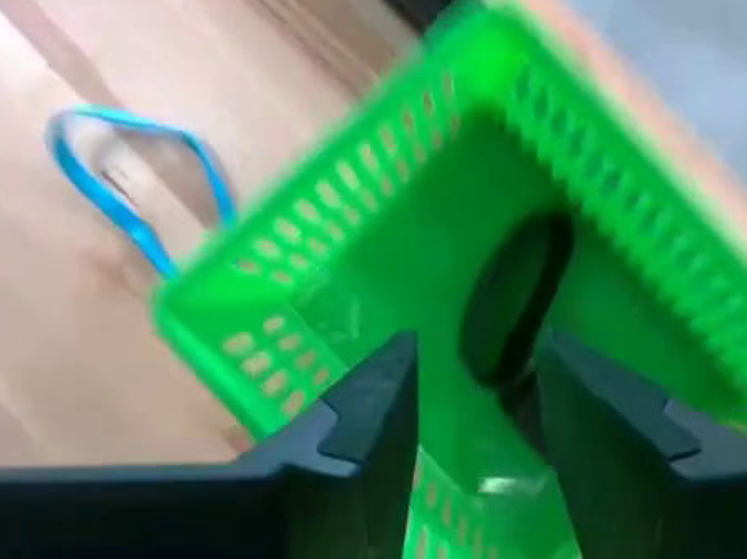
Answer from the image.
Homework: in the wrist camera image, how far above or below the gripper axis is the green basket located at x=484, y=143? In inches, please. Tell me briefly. Should be 1 inch up.
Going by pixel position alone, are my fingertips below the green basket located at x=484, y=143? Yes.
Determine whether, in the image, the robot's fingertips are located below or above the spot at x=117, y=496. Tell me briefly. In the image, the robot's fingertips are above the spot at x=117, y=496.
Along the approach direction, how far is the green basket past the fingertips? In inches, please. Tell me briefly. 3 inches along the approach axis.
